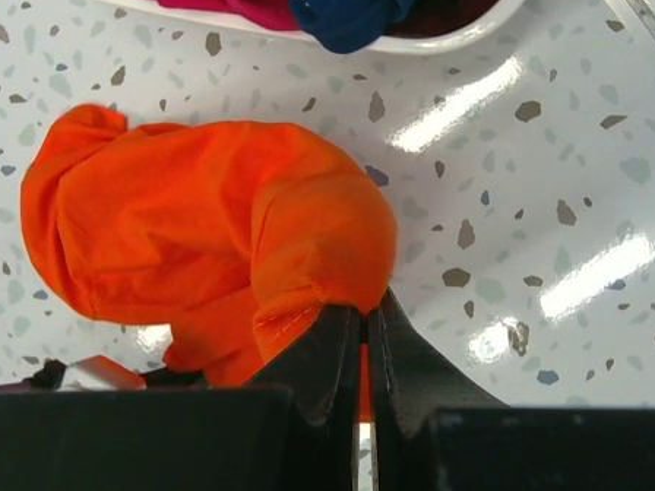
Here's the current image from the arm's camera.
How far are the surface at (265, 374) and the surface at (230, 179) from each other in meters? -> 0.315 m
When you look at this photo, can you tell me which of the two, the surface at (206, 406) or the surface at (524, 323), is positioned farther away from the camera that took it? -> The surface at (524, 323)
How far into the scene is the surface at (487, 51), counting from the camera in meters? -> 0.410 m
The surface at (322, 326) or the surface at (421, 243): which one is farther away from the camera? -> The surface at (421, 243)
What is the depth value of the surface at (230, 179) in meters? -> 0.392 m
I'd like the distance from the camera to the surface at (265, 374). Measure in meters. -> 0.088 m
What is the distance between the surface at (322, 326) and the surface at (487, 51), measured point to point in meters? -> 0.360 m
